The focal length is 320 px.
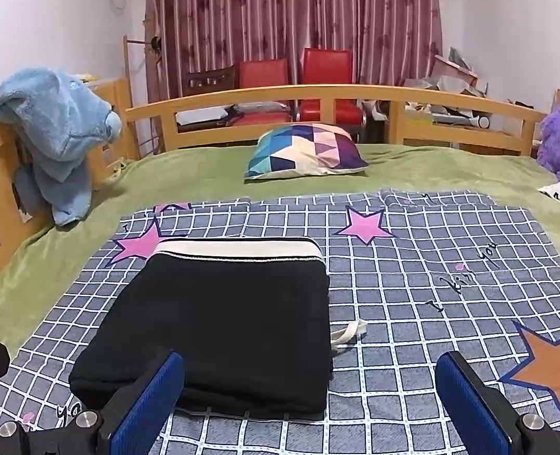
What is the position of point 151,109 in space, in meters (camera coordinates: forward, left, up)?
(1.220, 0.548, 0.508)

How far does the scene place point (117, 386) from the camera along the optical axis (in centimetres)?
28.6

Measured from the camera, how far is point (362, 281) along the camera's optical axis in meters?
0.495

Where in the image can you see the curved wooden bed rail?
(330, 93)

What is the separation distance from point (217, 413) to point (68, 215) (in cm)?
78.0

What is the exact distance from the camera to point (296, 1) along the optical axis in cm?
204.4

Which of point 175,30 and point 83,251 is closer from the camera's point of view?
point 83,251

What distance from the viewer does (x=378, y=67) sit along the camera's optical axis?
2.272 meters

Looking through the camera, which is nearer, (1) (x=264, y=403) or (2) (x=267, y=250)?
(1) (x=264, y=403)

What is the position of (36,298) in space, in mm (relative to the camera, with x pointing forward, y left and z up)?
(515, 516, -126)

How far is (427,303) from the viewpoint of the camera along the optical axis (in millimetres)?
433

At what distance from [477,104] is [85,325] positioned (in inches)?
57.63

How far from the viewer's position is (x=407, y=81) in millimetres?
2291

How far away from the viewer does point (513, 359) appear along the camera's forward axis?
309 mm

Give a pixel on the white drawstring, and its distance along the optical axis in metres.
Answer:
(348, 335), 0.387 metres

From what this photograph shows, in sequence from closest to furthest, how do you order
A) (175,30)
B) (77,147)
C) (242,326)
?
(242,326) < (77,147) < (175,30)

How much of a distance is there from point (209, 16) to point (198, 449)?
2737 mm

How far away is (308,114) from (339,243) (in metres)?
1.483

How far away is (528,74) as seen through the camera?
1.276m
